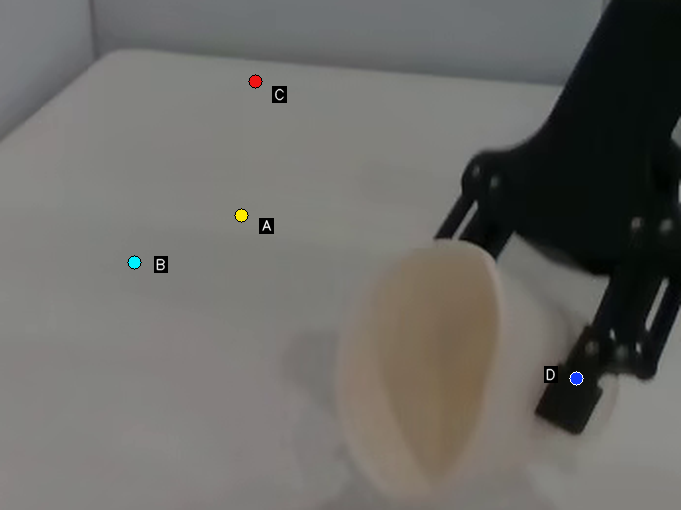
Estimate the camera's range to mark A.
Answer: 0.690 m.
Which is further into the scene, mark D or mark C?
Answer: Mark C.
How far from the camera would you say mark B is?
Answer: 0.634 m.
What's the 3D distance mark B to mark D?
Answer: 0.311 m.
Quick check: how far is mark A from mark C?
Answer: 0.229 m.
